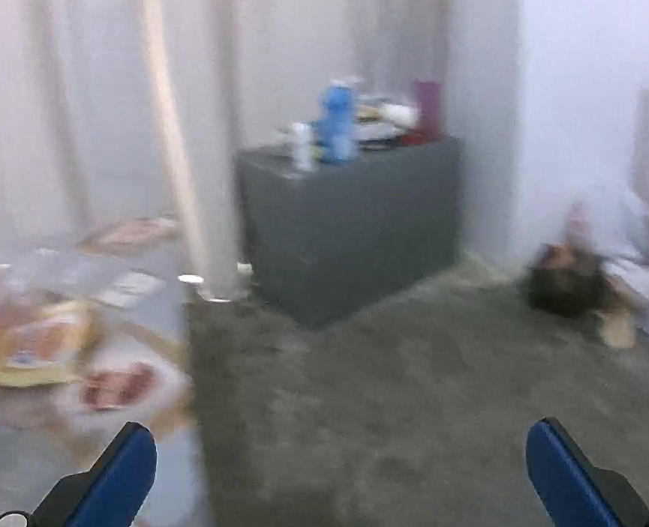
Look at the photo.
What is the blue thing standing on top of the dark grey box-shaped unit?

It looks like a blue bottle.

In this image, is the point at (620, 226) over 1700 mm away from the camera? True or false?

false

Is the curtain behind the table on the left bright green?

No, it's whitish.

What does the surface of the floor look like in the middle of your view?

It is a mottled, uneven grey, like bare concrete.

I want the one farther from the camera, the grey cabinet at (353, 221) or the point at (371, 399).

the grey cabinet at (353, 221)

